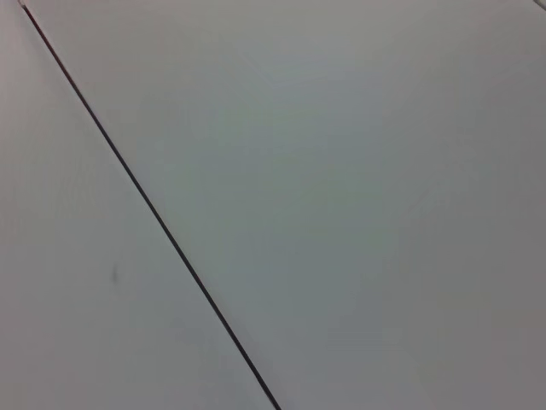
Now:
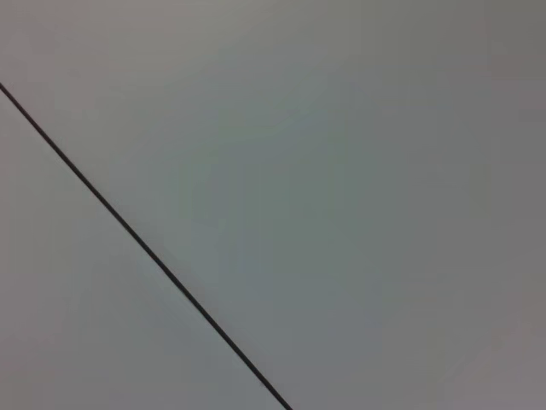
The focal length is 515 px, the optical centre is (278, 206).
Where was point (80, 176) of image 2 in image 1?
[197, 278]
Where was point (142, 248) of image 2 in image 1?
[242, 354]
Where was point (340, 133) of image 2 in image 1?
[439, 268]
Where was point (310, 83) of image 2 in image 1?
[412, 216]
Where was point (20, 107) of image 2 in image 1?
[156, 210]
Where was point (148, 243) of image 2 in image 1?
[248, 349]
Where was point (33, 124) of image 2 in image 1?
[165, 226]
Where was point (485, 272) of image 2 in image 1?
out of view
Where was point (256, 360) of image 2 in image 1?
out of view
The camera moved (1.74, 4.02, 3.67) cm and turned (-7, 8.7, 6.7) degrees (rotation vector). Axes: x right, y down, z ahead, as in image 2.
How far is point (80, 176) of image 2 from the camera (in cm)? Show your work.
In image 1: (197, 278)
Lens distortion: small
Corrected for the turn = (197, 278) rotated by (7, -8.7, -6.7) degrees = (121, 230)
Parallax in y = 230 - 176 = 54 px
Pixels from centre = 230 - 206 = 24 px
Depth = (focal length * move down - pixels from centre * move ahead) / parallax = (515 * 4.02 - 24 * 3.67) / 54 = (2070.3 - 88.08) / 54 = 1982.22 / 54 = 36.7 cm
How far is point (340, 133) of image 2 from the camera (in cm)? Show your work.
In image 1: (439, 268)
Lens distortion: small
Corrected for the turn = (439, 268) rotated by (7, -8.7, -6.7) degrees = (358, 190)
Parallax in y = 190 - 133 = 57 px
Pixels from centre = 190 - 206 = -16 px
Depth = (focal length * move down - pixels from centre * move ahead) / parallax = (515 * 4.02 - (-16) * 3.67) / 57 = (2070.3 - (-58.72)) / 57 = 2129.02 / 57 = 37.4 cm
